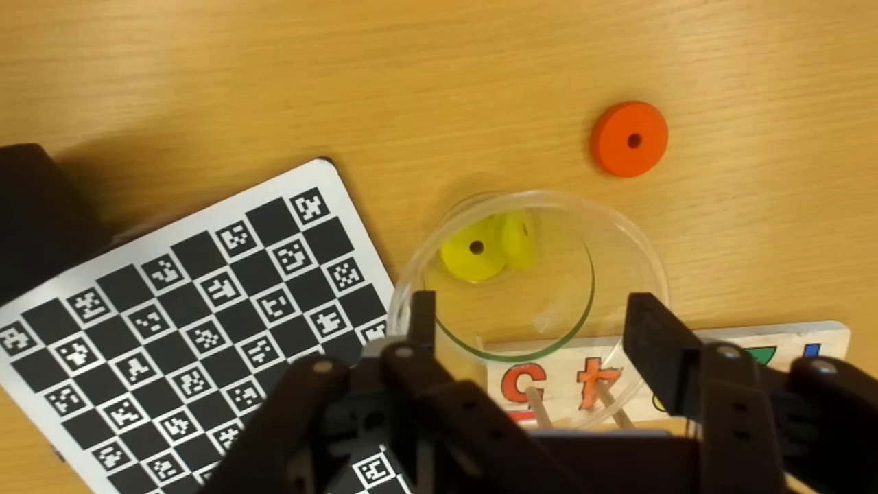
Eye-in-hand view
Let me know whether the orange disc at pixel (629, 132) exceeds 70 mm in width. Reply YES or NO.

NO

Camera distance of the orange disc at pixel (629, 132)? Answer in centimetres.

Depth: 24.9 cm.

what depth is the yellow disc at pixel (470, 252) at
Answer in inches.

Somewhere near 10.2 in.

